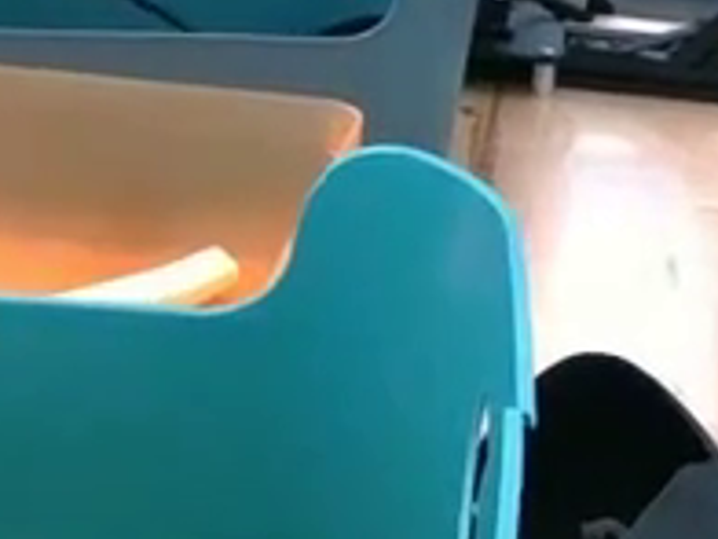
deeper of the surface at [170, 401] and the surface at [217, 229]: the surface at [217, 229]
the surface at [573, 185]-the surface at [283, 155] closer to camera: the surface at [283, 155]
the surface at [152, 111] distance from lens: 481 millimeters
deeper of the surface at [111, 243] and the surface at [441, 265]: the surface at [111, 243]
